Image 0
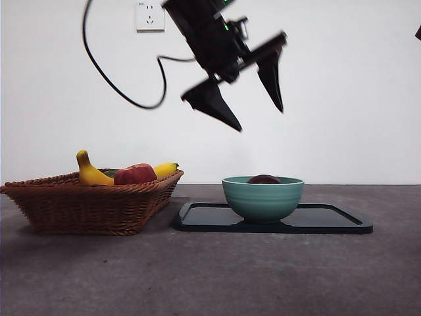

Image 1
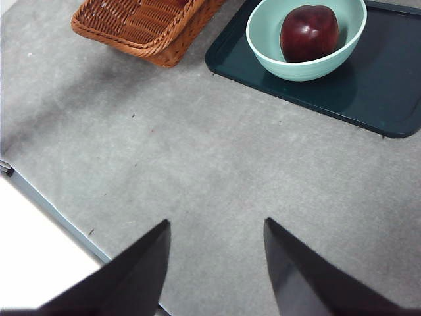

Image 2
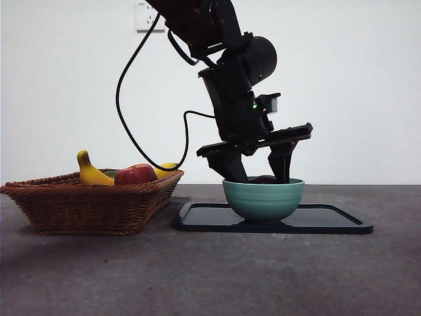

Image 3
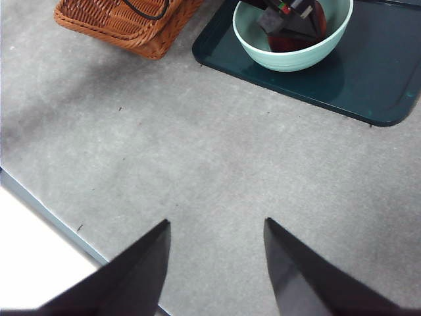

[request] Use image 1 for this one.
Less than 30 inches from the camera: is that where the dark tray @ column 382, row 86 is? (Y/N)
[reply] Y
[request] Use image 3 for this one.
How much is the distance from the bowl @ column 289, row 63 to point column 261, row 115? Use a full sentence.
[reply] The Euclidean distance from the bowl @ column 289, row 63 to point column 261, row 115 measures 2.5 inches.
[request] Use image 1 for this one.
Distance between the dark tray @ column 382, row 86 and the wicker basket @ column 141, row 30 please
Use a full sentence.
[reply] The wicker basket @ column 141, row 30 lies at a distance from the dark tray @ column 382, row 86 of about 13.7 inches.
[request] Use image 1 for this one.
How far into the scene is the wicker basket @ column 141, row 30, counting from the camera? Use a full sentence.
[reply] The camera is separated from the wicker basket @ column 141, row 30 by 18.2 inches.
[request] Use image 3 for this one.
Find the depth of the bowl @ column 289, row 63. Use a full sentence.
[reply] The camera sees the bowl @ column 289, row 63 at a depth of 11.8 inches.
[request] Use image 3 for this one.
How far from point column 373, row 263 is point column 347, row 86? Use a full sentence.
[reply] The actual distance between point column 347, row 86 and point column 373, row 263 is close to 7.0 inches.
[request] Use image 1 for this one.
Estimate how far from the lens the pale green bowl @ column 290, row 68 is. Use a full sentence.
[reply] The pale green bowl @ column 290, row 68 is at a depth of 11.7 inches.
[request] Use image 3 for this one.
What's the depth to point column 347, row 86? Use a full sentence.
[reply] From the lens, point column 347, row 86 is about 12.4 inches away.
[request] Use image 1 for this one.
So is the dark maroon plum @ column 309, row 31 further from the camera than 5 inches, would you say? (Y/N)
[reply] Y
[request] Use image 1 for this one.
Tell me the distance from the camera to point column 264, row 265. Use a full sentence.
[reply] The depth of point column 264, row 265 is 10.8 inches.
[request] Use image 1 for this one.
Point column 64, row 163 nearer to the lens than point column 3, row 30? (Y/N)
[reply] Y
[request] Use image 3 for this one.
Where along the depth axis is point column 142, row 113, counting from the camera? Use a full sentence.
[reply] The scene depth at point column 142, row 113 is 15.1 inches.
